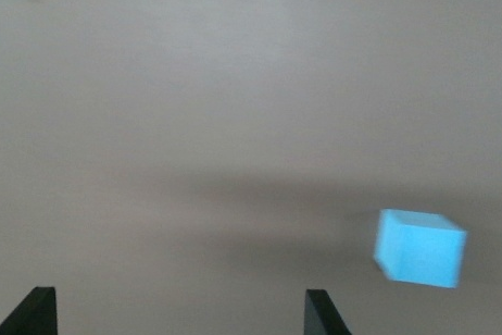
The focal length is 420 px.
Query: Determine the physical width of the blue block at (418, 249).
Result: about 88 millimeters
